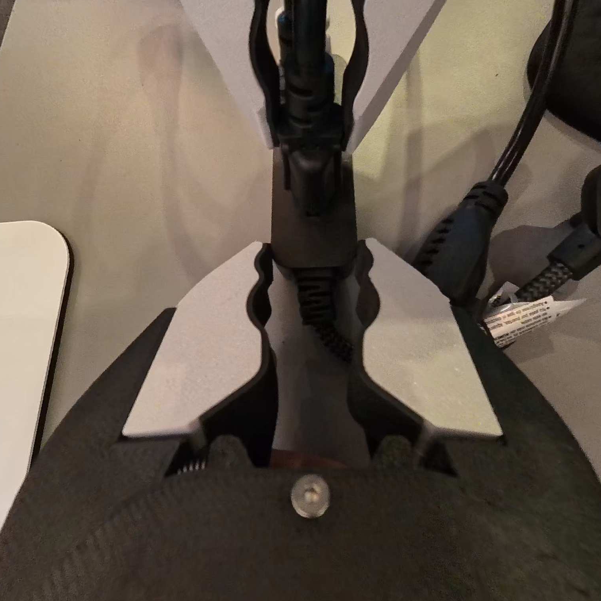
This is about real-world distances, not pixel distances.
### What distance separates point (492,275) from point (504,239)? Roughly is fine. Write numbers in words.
twenty millimetres

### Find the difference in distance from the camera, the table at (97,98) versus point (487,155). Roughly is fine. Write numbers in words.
thirty-nine millimetres

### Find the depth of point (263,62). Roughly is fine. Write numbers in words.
eighty-six millimetres

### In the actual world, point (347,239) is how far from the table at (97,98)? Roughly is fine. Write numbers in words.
one hundred ninety-three millimetres

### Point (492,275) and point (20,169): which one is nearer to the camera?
point (492,275)

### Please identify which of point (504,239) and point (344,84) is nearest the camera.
point (344,84)

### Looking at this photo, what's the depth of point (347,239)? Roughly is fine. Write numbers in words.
one hundred thirty-five millimetres

